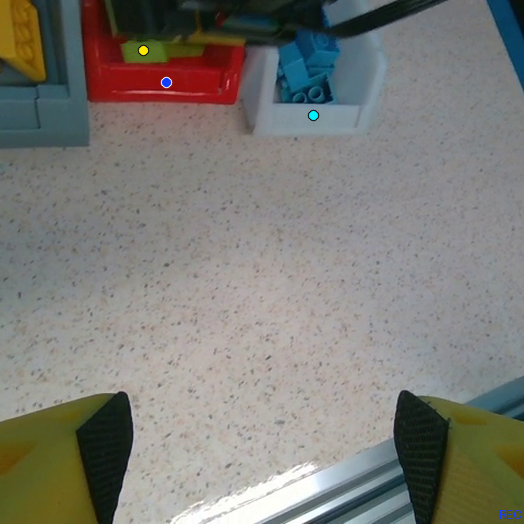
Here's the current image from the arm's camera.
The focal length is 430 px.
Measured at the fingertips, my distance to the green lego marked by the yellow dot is 32.6 cm.
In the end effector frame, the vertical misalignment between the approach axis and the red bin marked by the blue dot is 4.7 cm up.
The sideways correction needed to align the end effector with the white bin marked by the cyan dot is 4.2 cm right.
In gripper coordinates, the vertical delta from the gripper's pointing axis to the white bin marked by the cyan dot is 1.7 cm up.
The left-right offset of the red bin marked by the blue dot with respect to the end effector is 7.9 cm left.
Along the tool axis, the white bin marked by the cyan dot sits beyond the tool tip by 32.7 cm.
